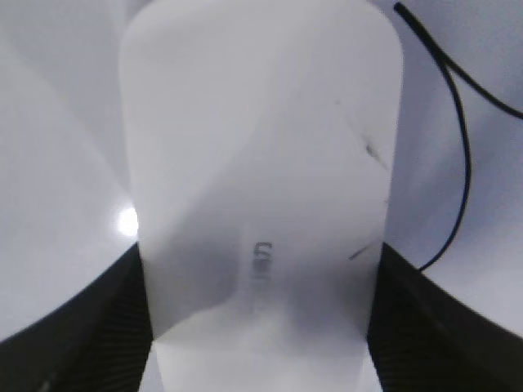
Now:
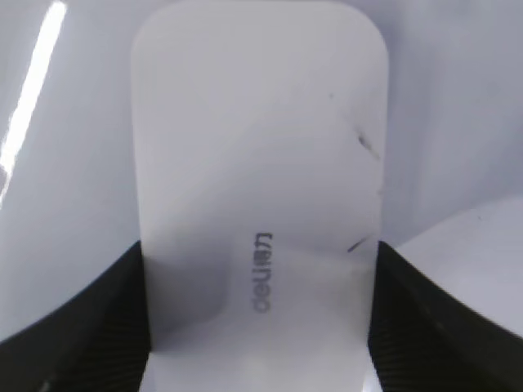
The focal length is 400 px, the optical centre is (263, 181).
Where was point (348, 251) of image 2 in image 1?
moved
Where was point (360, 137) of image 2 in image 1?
moved
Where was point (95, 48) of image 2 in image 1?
out of view
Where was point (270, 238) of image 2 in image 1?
moved
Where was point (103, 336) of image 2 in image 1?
on the gripper
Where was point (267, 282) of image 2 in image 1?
moved
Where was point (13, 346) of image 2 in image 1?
on the gripper
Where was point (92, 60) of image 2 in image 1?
out of view
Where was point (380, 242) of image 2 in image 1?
on the gripper
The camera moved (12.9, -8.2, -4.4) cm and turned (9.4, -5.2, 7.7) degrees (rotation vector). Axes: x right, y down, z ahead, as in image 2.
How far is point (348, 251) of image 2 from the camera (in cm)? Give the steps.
Match in image 1: it moved, so can't triangulate
Estimated depth ≈ 10.0 cm
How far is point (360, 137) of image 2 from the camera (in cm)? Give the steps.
Match in image 1: it moved, so can't triangulate
Estimated depth ≈ 9.4 cm
